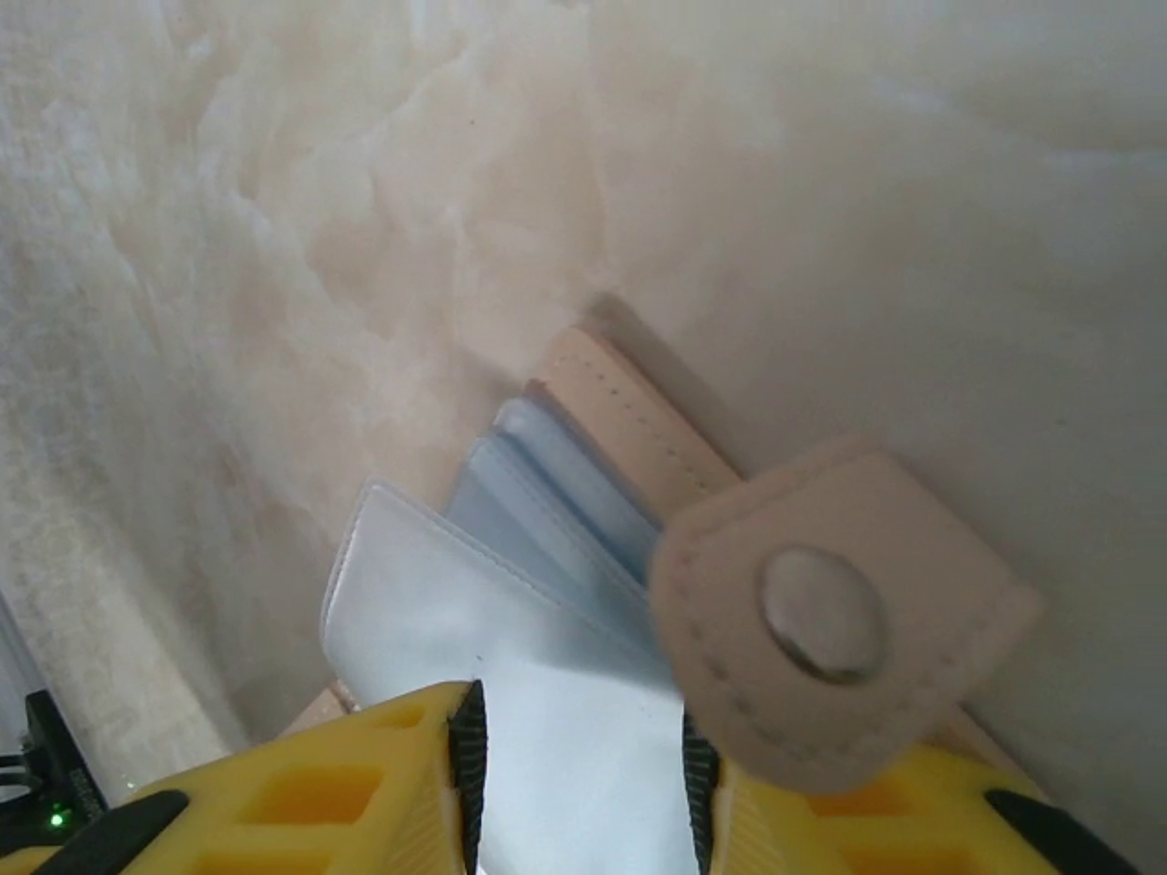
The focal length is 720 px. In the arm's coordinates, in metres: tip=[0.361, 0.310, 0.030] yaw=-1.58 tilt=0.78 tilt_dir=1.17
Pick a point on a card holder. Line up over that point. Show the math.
Card holder: at (593, 383)
Spot straight below the gripper: (645, 682)
Gap right in the picture ≈ -0.012 m
Gap up in the picture ≈ 0.042 m
Picture right, in the arm's axes = (cos(yaw), sin(yaw)) = (cos(-1.58), sin(-1.58)) = (-0.009, -1.000)
Picture up, in the arm's axes = (-sin(yaw), cos(yaw)) = (1.000, -0.009)
Move = gap right · picture right + gap up · picture up = -0.012 · (-0.009, -1.000) + 0.042 · (1.000, -0.009) = (0.042, 0.012) m
Goal = tip + move = (0.361, 0.310) + (0.042, 0.012) = (0.403, 0.322) m
Distance to move = √(0.042² + 0.012²) = 0.044 m
Lined up before moving (within 0.02 m)? 0.044 ≥ 0.02, so no
